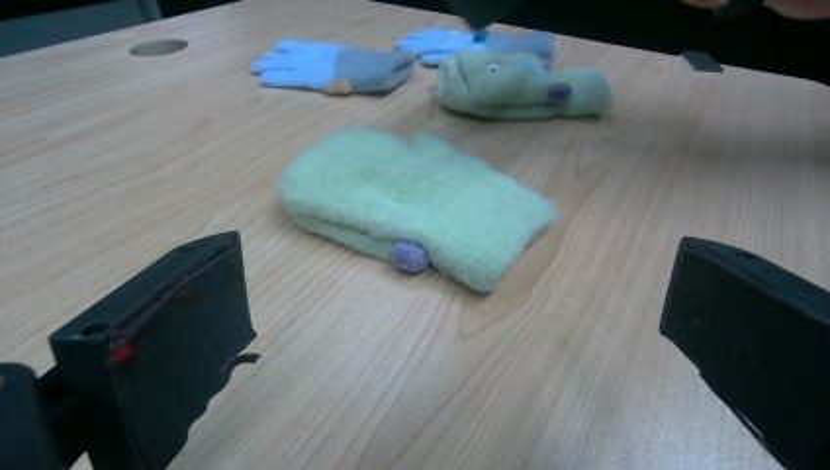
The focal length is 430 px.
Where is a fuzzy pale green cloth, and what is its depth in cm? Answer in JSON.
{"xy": [376, 190], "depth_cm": 18.5}
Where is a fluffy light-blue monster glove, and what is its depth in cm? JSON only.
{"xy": [329, 67], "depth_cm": 32.3}
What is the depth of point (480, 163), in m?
0.204
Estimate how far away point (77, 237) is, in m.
0.189
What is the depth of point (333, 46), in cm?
35.3
